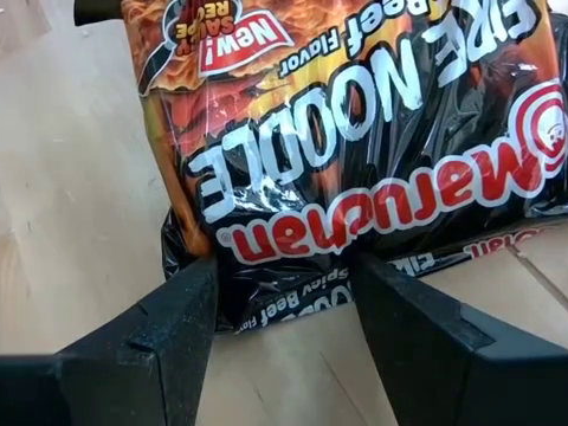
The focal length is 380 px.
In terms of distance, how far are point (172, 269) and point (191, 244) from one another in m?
0.012

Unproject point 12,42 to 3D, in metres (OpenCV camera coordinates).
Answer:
(-0.115, -0.073, 0.155)

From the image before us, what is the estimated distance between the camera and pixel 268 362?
0.326 ft

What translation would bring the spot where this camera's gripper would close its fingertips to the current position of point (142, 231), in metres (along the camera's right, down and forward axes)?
(-0.047, -0.013, 0.006)

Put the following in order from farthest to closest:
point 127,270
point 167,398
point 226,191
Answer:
point 127,270
point 226,191
point 167,398

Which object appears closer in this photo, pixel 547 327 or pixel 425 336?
pixel 425 336

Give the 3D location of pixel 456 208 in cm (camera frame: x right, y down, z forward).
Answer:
(4.1, -0.1, 9.5)

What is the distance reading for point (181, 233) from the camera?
0.100 m

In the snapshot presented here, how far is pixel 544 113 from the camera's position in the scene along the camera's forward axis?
0.093 m

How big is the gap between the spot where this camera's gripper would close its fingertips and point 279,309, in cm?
1.2

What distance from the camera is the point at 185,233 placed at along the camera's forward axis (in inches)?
3.83

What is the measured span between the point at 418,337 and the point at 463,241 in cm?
3.4

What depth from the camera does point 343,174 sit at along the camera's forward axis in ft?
0.305

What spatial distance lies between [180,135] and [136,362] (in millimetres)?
56

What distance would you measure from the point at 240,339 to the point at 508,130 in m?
0.083

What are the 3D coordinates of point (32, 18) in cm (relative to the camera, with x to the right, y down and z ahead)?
(-10.9, -8.4, 15.9)

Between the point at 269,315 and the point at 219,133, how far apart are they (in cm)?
4.8

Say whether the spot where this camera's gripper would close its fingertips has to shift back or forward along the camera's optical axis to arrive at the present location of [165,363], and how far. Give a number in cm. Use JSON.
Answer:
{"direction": "back", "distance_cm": 5.0}

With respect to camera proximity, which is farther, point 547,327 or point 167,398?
point 547,327

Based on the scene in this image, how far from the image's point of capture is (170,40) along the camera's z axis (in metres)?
0.094

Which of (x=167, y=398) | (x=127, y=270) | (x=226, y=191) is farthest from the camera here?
(x=127, y=270)

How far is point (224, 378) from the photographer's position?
9.9 centimetres

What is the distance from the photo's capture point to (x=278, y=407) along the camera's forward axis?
0.313 feet

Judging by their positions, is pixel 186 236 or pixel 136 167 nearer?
pixel 186 236

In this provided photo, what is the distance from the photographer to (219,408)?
96 mm

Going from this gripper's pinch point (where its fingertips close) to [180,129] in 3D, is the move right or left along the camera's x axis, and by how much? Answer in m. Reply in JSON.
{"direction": "left", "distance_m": 0.029}

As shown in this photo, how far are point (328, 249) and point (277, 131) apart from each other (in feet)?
0.101
